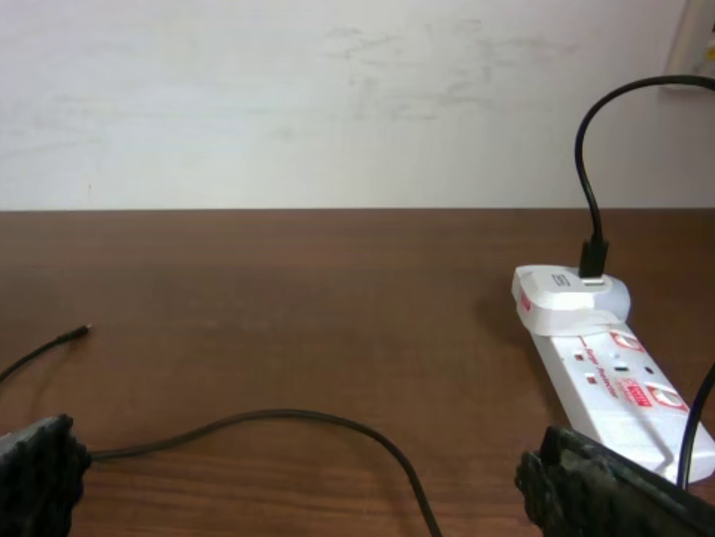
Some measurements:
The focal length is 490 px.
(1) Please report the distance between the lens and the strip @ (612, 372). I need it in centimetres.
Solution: The strip @ (612, 372) sits about 32.7cm away.
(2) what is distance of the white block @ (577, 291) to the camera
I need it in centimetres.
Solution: Close to 35.1cm.
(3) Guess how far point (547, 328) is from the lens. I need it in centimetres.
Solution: About 35.7cm.
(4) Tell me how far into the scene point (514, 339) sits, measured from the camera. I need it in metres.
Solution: Around 0.398m.
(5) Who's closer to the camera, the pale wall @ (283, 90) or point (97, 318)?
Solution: Point (97, 318), it seems.
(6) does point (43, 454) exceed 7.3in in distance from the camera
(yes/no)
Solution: no
